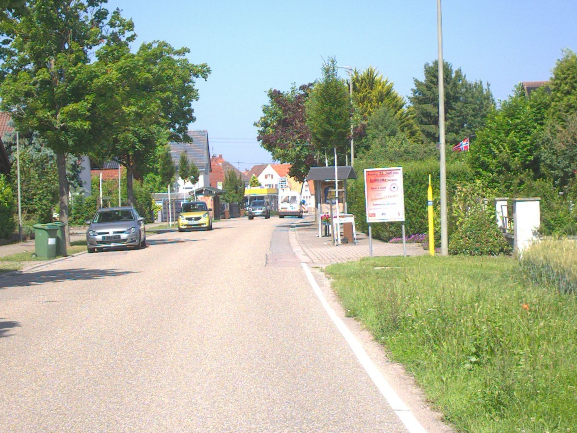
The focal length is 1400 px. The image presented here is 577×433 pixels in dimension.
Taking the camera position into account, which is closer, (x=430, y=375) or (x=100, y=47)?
(x=430, y=375)

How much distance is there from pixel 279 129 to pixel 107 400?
65766 mm

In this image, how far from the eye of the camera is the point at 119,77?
46601mm

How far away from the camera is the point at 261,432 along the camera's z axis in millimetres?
9259

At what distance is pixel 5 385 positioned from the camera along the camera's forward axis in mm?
11603

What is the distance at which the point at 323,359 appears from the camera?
44.6 feet

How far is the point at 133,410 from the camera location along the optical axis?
33.2ft

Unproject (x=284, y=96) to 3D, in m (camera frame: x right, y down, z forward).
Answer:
(-0.24, -6.54, 77.04)

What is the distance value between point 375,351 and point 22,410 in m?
5.13

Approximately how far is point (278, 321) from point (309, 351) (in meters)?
3.67

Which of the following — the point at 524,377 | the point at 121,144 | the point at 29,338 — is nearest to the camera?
the point at 524,377

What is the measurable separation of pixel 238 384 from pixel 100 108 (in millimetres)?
36552

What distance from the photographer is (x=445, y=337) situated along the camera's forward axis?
13288mm

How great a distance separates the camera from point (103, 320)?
59.6ft

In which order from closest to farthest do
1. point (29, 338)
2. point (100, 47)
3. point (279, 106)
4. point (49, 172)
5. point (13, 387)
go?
point (13, 387)
point (29, 338)
point (100, 47)
point (49, 172)
point (279, 106)

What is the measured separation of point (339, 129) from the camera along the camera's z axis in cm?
4608

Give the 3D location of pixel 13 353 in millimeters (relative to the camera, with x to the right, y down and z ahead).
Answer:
(-2798, 1387, 14198)

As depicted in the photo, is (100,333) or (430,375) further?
(100,333)

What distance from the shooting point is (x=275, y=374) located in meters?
12.3

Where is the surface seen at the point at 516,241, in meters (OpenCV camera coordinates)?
(5.53, 0.59, 34.10)

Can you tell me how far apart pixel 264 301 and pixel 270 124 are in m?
55.3

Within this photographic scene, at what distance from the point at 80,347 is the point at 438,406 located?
5.45m

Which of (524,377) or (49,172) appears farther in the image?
(49,172)
